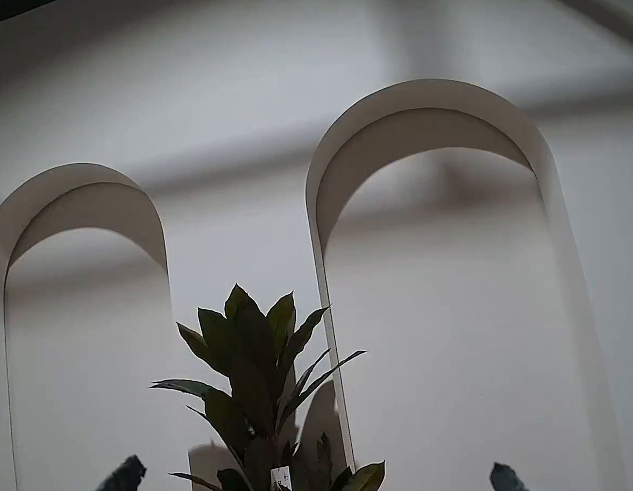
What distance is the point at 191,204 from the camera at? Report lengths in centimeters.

179.6 cm.

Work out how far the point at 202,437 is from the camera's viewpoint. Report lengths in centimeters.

157.5 cm.

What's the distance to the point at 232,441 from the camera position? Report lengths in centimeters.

133.9 cm.

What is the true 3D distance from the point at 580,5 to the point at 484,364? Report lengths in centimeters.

128.2 cm.

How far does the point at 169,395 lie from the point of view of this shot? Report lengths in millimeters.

1791 mm.

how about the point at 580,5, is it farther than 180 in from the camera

No.

